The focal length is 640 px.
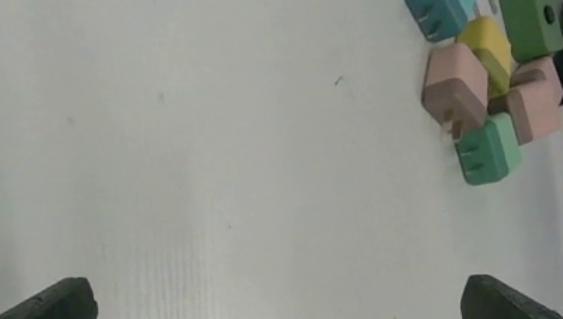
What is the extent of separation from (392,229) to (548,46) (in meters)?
0.258

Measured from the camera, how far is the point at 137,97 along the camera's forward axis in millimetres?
258

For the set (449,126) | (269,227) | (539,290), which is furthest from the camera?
(539,290)

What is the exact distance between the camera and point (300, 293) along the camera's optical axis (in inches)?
12.06

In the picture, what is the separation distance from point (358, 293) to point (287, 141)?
9.1 centimetres

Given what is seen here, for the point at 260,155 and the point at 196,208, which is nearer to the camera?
the point at 196,208

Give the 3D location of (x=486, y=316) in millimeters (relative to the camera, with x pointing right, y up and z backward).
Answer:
(42, -32, -129)

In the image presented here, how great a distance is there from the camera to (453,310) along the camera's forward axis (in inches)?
16.10

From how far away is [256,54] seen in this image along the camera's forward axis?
12.37 inches

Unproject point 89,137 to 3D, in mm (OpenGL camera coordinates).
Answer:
(-71, 8, -239)

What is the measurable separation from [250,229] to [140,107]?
0.074 meters

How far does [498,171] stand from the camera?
17.18 inches

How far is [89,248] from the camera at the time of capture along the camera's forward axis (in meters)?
0.230

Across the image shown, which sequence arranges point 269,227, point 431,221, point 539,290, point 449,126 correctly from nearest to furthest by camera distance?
point 269,227, point 431,221, point 449,126, point 539,290

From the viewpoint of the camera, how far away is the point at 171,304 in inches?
9.88

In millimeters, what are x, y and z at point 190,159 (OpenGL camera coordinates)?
(-38, 0, -273)

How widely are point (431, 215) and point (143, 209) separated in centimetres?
21.8

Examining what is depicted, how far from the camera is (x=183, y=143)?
27.2 centimetres

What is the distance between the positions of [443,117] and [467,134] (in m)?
0.022

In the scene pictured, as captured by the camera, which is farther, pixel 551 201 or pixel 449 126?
pixel 551 201

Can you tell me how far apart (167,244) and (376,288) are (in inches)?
5.63

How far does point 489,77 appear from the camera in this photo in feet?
1.501

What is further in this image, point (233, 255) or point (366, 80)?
point (366, 80)
